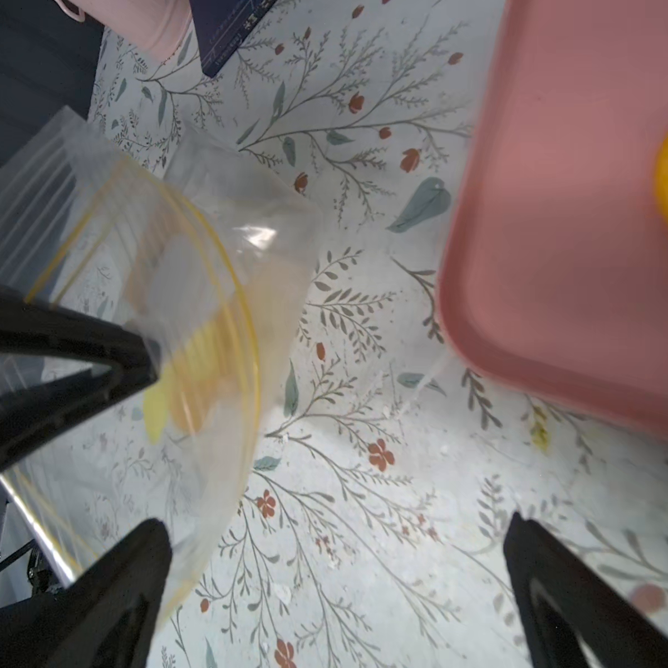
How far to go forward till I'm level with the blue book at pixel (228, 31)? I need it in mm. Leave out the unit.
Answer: 286
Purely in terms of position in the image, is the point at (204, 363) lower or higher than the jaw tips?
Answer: higher
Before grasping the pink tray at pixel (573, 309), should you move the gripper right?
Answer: yes
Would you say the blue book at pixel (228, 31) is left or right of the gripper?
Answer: left
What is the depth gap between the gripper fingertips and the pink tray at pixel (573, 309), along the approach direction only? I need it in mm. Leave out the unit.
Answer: 60
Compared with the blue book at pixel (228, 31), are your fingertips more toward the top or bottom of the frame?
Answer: bottom
